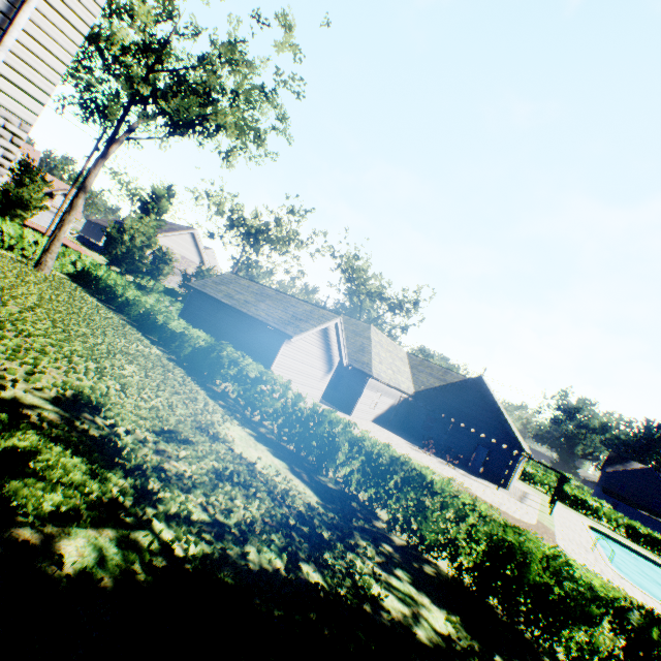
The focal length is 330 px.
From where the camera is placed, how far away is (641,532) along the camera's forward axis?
3450cm

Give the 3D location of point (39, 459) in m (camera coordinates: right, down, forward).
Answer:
(-3.17, 1.40, 3.60)

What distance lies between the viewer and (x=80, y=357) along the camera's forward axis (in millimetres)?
7438

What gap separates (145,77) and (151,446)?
78.6 ft

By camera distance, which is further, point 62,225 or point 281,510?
point 62,225

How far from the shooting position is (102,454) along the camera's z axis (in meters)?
4.49

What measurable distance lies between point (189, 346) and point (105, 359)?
7.44 meters

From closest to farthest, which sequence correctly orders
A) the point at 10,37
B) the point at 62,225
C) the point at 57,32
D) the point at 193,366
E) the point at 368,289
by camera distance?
the point at 10,37 → the point at 57,32 → the point at 193,366 → the point at 62,225 → the point at 368,289

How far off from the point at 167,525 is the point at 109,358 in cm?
609

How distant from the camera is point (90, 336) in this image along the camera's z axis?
31.6ft

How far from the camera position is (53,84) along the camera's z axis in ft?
15.4

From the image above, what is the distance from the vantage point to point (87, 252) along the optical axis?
157 feet

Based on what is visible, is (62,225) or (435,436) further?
(435,436)

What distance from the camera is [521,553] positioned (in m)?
7.14

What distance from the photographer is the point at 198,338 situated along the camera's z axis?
50.8 feet

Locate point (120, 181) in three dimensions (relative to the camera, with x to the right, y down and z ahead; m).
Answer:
(-48.77, -34.63, 76.69)

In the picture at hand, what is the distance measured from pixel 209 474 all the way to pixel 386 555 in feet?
14.3

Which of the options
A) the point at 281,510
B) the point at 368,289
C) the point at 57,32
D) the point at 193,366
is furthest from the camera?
the point at 368,289

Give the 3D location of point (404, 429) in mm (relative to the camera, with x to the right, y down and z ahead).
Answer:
(7220, 9643, 32312)

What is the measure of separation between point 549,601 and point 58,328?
43.5 ft

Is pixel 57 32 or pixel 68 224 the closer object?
pixel 57 32

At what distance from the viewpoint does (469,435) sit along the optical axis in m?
29.2

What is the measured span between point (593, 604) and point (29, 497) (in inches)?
361
